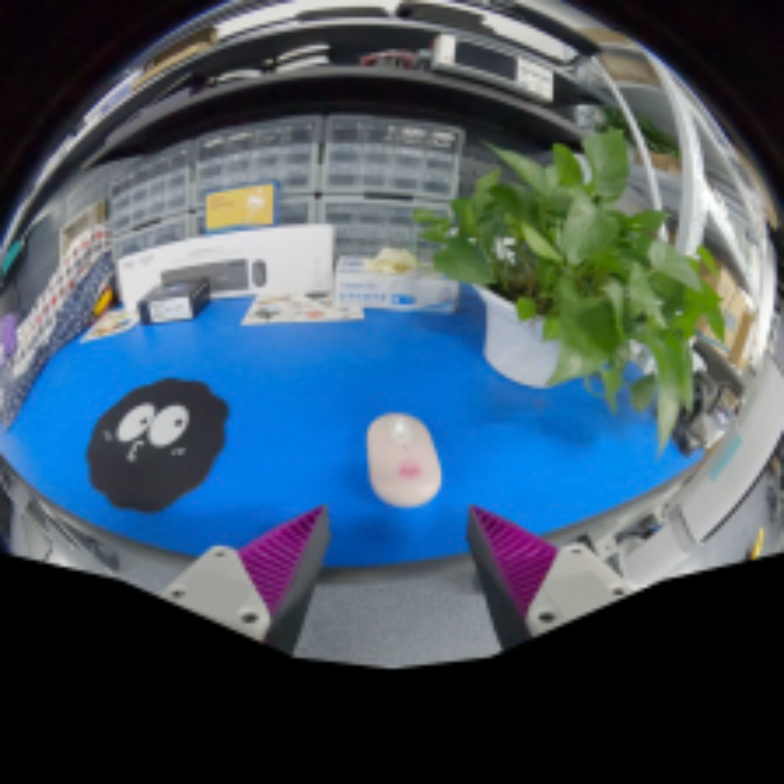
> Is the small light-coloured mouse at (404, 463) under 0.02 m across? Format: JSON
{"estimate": false}
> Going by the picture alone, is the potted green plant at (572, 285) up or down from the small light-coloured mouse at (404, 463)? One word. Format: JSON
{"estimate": "up"}
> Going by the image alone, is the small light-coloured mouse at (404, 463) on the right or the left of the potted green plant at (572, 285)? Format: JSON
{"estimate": "left"}
